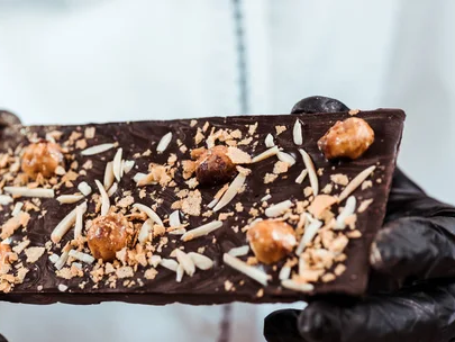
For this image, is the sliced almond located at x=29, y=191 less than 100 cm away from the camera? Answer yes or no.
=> Yes.
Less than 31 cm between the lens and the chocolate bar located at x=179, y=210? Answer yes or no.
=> No.
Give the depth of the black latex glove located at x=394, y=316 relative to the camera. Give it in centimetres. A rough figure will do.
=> Roughly 37 cm.
